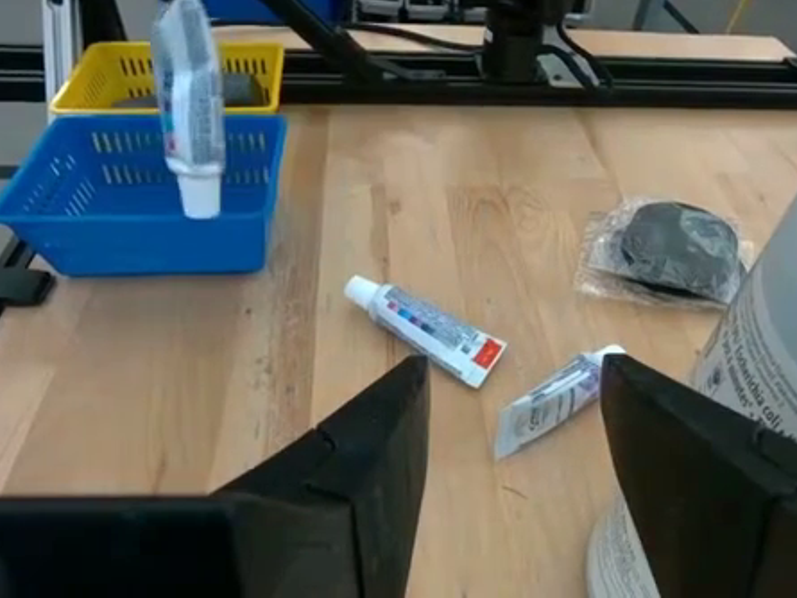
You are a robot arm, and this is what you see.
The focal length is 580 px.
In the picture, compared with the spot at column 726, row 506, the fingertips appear higher.
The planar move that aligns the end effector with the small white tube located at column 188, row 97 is 0.116 m to the left and 0.043 m up.
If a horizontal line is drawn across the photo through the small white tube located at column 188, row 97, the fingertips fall below it.
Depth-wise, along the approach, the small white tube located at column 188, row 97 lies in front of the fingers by 0.140 m.
